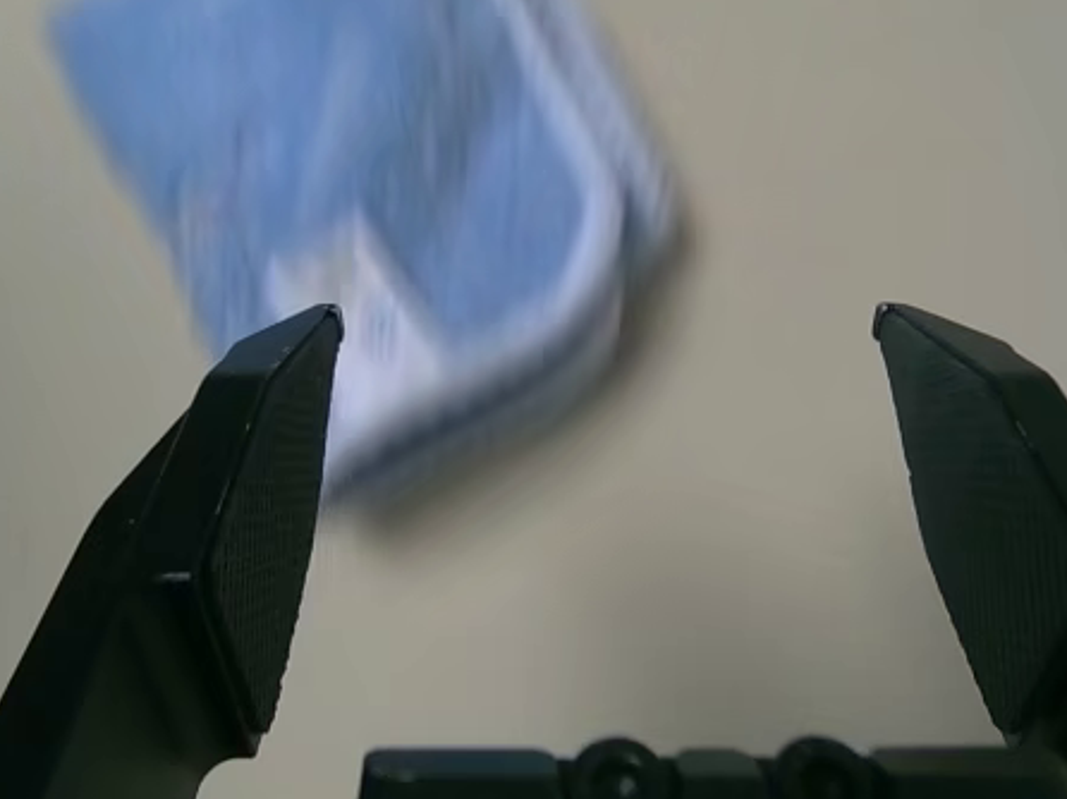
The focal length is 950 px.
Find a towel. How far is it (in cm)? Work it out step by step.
Location: (362, 223)
Edges: (186, 286), (597, 32)
Size in pixels = sqrt((597 - 186)^2 + (286 - 32)^2) = 483 px
Physical size ≈ 13.8 cm
Depth = focal length * physical size / size in pixels = 950 * 13.8 / 483 = 27.1 cm
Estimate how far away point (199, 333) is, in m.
0.26
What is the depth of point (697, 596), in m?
0.23
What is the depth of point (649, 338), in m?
0.25
